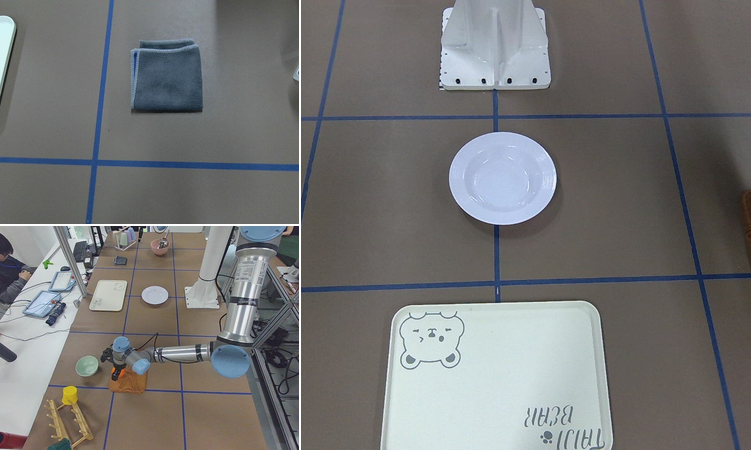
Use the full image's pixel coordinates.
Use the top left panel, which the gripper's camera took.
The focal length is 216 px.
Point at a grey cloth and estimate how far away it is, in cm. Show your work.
Pixel: (167, 75)
Endpoints: (166, 40), (166, 112)
Size in pixels = 112 − 40 = 72 px
Actual size ≈ 13.8 cm
Depth = focal length × actual size ÷ size in pixels = 216 × 13.8 ÷ 72 = 41.4 cm
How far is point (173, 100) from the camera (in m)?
0.38
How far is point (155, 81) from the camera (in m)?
0.39
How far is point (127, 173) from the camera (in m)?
0.36
